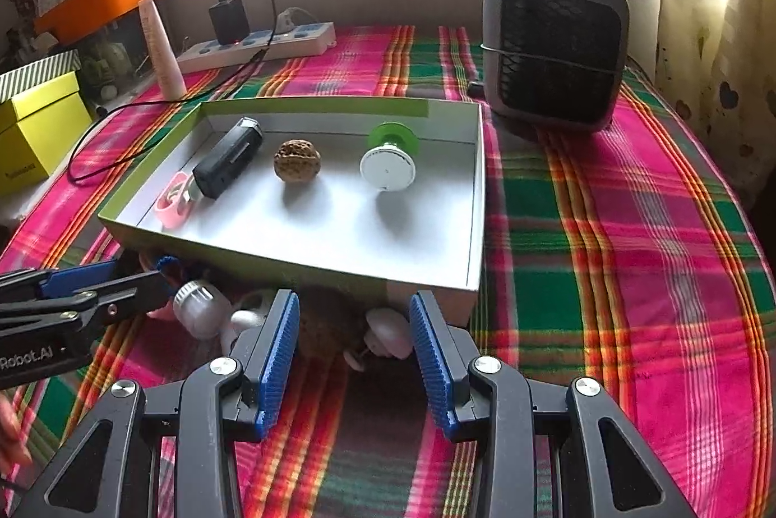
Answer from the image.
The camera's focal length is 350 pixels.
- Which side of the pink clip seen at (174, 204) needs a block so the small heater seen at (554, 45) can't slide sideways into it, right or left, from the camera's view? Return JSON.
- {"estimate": "right"}
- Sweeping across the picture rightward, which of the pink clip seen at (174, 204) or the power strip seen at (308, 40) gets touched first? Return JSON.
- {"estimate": "the pink clip"}
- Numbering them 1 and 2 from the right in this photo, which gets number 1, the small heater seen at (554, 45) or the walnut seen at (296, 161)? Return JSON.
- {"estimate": "the small heater"}
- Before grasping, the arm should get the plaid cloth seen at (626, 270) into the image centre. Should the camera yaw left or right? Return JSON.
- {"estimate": "right"}
